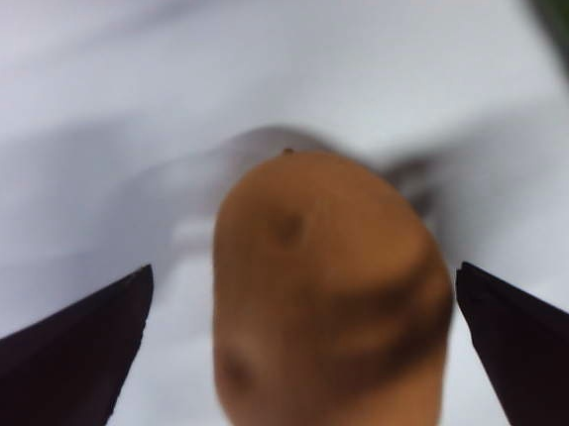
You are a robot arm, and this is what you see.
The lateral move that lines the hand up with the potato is 5mm to the right.
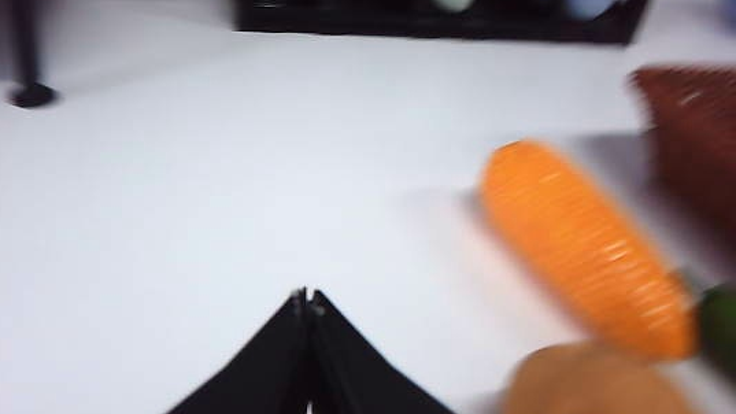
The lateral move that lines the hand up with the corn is 127mm to the right.
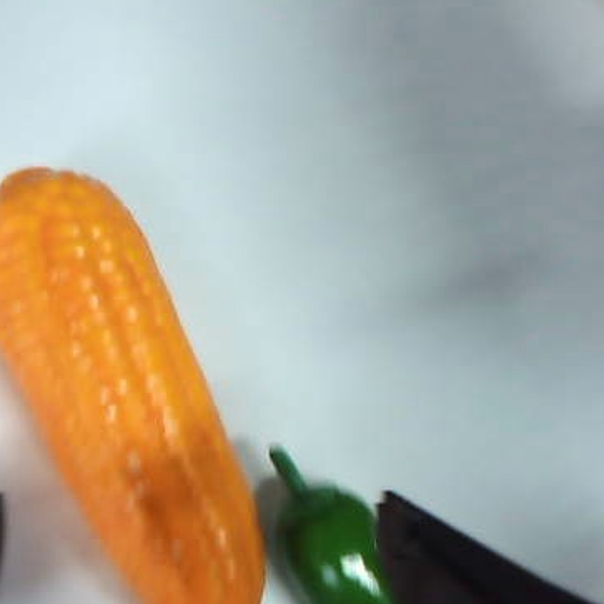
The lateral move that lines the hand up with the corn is 20mm to the left.
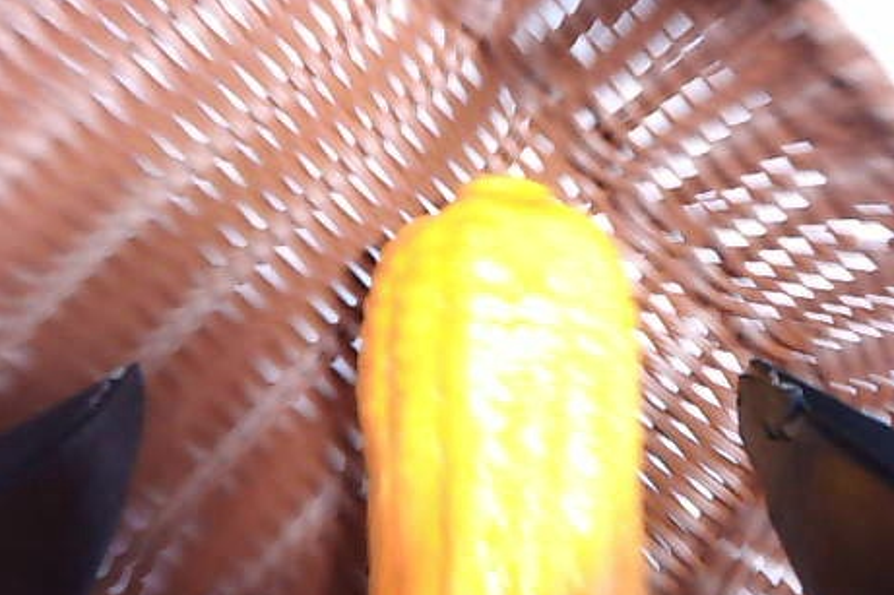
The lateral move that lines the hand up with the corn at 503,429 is 8mm to the right.
